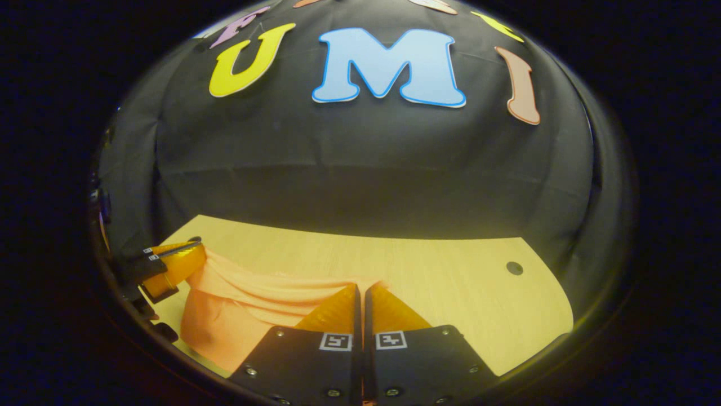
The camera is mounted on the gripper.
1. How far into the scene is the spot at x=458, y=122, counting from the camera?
30.7 cm
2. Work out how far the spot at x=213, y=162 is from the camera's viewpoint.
39.2 cm
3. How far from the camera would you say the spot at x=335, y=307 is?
10.1 cm
